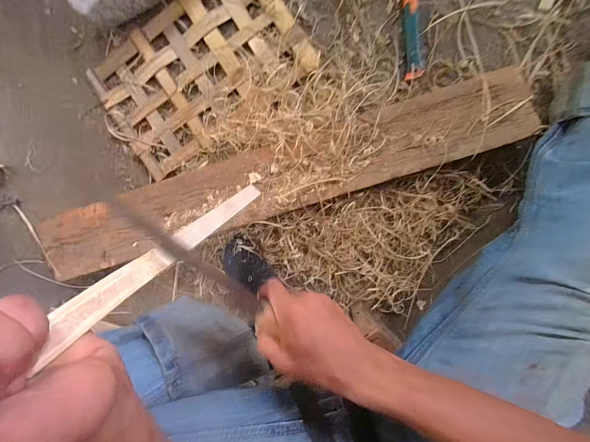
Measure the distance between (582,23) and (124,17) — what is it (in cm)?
73.2

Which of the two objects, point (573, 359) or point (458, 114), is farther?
point (458, 114)

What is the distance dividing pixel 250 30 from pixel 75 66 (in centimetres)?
31.9

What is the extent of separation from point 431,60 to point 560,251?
342 mm

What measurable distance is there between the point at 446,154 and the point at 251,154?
302 millimetres

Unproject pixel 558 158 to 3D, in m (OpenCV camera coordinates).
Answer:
(0.359, -0.085, 0.386)

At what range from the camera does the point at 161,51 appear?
48.2 centimetres

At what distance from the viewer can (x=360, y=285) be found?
0.514 meters

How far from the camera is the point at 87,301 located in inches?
7.39

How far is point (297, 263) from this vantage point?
514mm

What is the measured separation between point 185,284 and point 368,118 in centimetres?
44.4

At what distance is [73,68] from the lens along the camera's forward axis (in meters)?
0.501

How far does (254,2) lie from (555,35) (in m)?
0.483

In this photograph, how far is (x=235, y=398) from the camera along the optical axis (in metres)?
0.330

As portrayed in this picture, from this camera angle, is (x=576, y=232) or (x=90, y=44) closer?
(x=576, y=232)

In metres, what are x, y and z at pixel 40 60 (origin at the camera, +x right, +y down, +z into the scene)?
(-0.451, -0.285, 0.502)

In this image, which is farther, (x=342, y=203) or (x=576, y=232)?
(x=342, y=203)

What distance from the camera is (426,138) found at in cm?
43.7

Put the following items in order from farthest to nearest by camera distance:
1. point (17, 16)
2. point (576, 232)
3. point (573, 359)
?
point (17, 16)
point (576, 232)
point (573, 359)

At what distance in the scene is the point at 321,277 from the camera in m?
0.521

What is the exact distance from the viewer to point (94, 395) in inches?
5.75

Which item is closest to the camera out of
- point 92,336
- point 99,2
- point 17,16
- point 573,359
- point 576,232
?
point 92,336

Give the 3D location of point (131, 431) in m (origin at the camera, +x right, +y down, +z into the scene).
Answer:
(-0.104, 0.133, 0.179)
